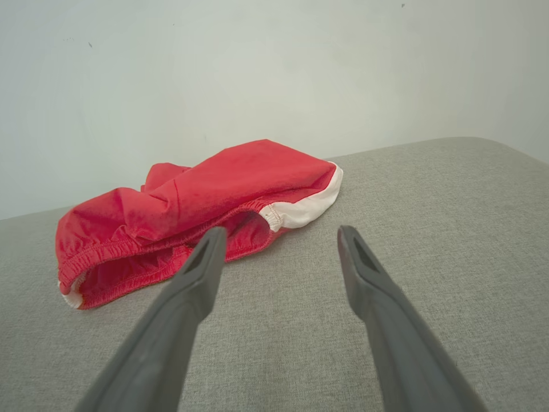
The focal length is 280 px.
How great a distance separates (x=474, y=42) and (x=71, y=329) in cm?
73.9

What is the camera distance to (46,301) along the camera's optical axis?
0.887 feet

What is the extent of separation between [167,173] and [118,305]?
0.138 m

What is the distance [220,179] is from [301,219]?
8.5cm

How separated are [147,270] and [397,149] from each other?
0.398 meters

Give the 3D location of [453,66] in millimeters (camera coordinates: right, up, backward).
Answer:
(346, 272, -535)

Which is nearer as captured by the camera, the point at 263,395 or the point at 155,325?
the point at 155,325

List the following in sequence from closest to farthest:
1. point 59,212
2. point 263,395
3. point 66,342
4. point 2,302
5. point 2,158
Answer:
point 263,395, point 66,342, point 2,302, point 59,212, point 2,158

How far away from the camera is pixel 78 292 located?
9.28 inches

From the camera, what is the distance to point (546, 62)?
0.513 meters

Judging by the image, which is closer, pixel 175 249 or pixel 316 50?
pixel 175 249

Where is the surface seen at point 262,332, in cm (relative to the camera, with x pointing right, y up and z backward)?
(-0.9, -9.1, -19.6)

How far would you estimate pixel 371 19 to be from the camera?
513 millimetres

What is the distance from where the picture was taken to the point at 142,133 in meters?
0.629

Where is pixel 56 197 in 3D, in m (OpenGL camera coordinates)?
(-0.528, 0.020, -0.707)

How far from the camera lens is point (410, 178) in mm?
337

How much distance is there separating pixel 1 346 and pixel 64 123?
0.532m

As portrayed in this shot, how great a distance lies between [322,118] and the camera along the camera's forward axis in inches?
23.40

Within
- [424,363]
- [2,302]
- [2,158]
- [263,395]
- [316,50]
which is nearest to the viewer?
[424,363]

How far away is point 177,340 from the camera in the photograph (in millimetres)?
69

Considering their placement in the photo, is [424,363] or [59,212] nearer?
[424,363]

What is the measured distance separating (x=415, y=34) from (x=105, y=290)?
0.626 meters

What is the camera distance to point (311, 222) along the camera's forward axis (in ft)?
0.955
